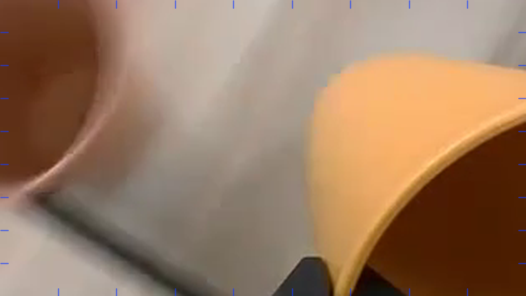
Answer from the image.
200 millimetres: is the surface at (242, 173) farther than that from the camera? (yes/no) Yes.
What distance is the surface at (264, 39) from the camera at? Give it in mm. 273
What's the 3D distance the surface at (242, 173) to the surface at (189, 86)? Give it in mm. 49
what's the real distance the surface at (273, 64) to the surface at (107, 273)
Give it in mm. 221
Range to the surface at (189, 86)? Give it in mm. 268
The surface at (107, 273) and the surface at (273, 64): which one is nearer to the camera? surface at (273, 64)
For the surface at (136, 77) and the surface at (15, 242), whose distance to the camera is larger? surface at (15, 242)
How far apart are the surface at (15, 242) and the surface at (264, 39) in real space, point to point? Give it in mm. 254
